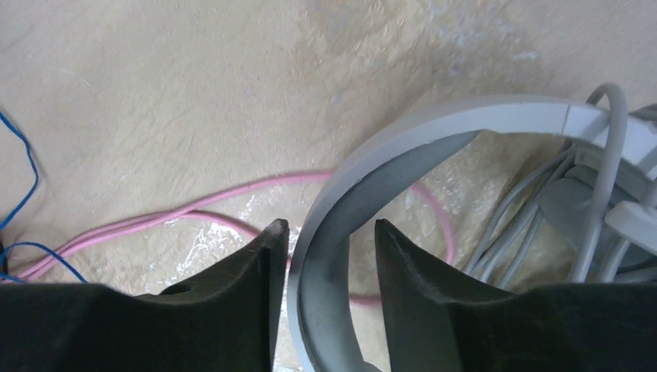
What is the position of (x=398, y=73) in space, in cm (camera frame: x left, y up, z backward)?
(-3.3, 6.2, -17.6)

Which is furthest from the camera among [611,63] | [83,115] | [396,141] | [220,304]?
[83,115]

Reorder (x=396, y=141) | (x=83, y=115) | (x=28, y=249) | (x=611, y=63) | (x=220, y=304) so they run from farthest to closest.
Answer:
(x=28, y=249) > (x=83, y=115) > (x=611, y=63) > (x=396, y=141) > (x=220, y=304)

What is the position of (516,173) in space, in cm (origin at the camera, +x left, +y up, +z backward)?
(-9.9, 1.0, -18.2)

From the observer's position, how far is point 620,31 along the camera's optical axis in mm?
158

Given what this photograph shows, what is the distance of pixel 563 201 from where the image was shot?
13.2cm

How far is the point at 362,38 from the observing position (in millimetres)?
174

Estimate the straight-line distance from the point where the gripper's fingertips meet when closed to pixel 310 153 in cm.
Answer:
5.9

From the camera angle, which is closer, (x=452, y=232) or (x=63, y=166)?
(x=452, y=232)

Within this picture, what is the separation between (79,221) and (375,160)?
224 mm

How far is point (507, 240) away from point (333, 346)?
0.112 metres

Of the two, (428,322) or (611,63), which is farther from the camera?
(611,63)

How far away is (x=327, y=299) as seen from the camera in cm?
16.2

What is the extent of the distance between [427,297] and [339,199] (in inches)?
2.45

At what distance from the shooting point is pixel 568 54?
16.4cm

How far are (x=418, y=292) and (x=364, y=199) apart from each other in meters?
0.058

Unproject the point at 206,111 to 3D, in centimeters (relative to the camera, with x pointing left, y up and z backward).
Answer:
(7.5, 4.7, -19.5)

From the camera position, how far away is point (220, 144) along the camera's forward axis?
0.200m

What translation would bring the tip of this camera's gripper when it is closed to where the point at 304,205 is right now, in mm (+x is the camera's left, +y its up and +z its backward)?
(17, 7, -54)

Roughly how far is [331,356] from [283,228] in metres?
0.081

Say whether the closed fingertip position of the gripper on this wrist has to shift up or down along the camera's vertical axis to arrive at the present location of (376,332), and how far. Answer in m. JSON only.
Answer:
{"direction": "down", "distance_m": 0.077}

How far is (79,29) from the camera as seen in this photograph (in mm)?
191

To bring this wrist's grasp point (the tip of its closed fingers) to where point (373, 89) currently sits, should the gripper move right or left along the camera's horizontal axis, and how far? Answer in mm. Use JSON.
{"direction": "right", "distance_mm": 22}

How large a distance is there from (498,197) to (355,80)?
4.01 inches

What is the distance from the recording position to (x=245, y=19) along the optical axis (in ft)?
0.586

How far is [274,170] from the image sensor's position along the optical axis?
7.87 inches

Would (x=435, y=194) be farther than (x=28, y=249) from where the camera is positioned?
No
